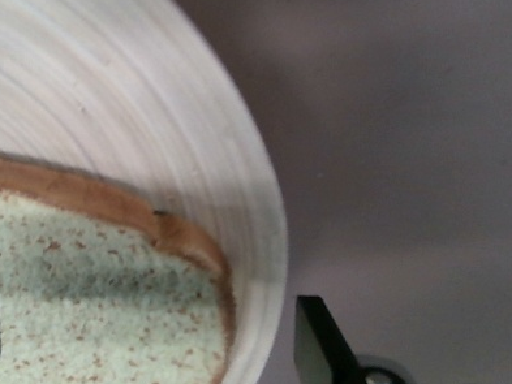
remaining TCP advance to the bread at (25, 277):
0.010 meters
the bread at (25, 277) L-R distance from jaws:
Left: 0.044 meters
